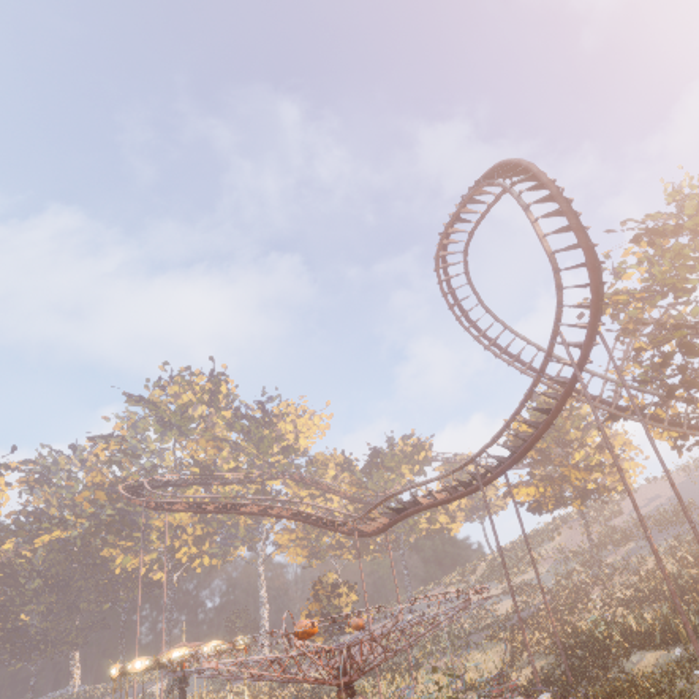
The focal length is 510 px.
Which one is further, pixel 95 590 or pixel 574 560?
pixel 95 590

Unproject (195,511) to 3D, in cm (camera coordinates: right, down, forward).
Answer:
(-1185, 1262, 4200)

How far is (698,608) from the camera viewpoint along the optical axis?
833 inches

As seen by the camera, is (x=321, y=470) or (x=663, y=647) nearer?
(x=663, y=647)

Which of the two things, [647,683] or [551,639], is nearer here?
[647,683]

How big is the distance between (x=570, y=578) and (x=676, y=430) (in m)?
24.9

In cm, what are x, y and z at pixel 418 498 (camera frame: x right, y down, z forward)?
(372, 771, 2659)

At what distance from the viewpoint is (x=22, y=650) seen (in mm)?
60913

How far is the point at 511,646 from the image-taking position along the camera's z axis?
32.2 meters

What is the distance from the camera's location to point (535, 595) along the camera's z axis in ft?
146

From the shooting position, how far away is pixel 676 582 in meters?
29.6

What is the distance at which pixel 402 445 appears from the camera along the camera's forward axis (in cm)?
6644

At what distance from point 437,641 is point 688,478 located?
4444cm

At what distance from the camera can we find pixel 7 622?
60.8 metres

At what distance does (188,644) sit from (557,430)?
31.8 meters

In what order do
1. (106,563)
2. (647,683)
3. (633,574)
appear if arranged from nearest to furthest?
(647,683)
(633,574)
(106,563)

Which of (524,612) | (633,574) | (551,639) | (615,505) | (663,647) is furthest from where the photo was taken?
(615,505)

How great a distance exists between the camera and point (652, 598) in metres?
30.3

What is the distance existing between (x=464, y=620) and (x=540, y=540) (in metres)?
23.2

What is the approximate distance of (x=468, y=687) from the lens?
2685cm

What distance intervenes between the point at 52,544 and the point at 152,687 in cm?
2497

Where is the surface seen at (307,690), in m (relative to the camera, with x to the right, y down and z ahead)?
(-2.76, 24.54, 38.59)

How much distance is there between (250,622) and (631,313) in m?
61.9
